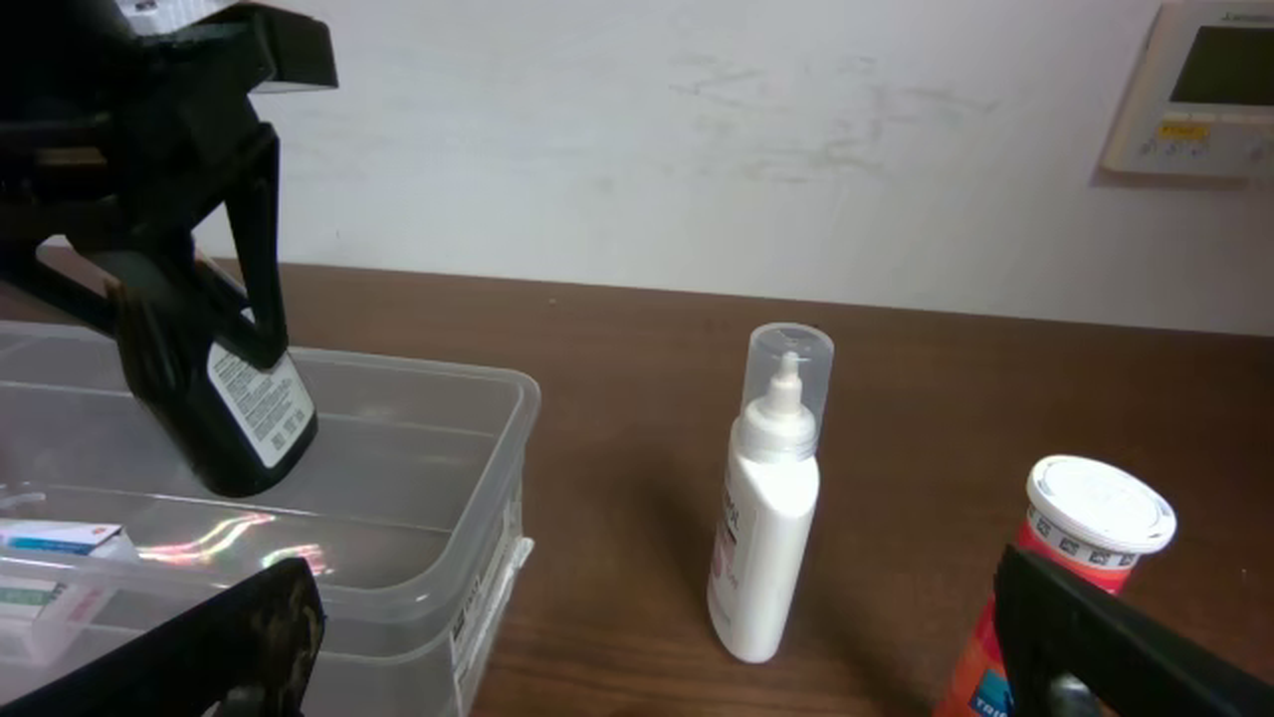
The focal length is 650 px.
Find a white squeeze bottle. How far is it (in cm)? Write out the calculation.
Location: (771, 475)
Endpoints: (725, 487), (815, 500)
Size in pixels = √((815 - 725)² + (500 - 487)²) = 91 px
True size ≈ 3.4 cm
Distance = focal length × true size / size in pixels = 650 × 3.4 / 91 = 24.3 cm
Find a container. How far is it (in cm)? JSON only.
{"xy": [395, 504], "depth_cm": 33.0}
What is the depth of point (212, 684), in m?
0.071
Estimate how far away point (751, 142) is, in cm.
56.0
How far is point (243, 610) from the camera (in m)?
0.077
